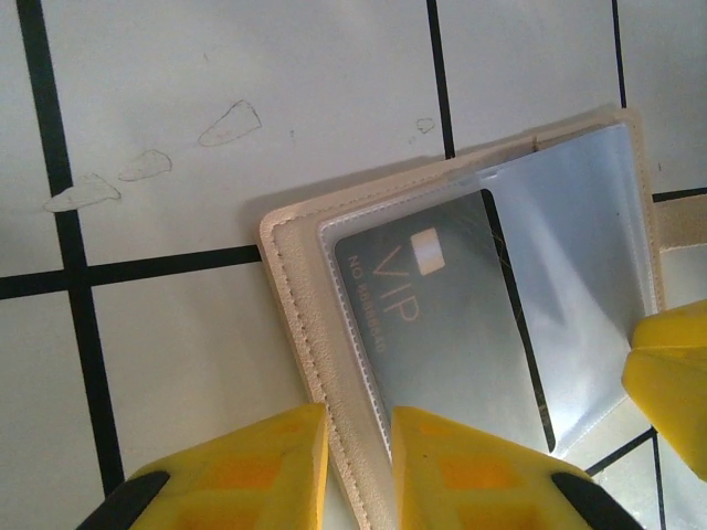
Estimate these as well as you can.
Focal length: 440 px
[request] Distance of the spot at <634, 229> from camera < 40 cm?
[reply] yep
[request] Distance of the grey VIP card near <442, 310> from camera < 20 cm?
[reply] yep
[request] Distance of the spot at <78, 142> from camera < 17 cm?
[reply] yep
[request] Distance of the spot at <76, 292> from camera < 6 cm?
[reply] nope
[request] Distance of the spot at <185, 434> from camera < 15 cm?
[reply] yep
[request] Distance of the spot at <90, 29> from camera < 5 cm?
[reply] nope
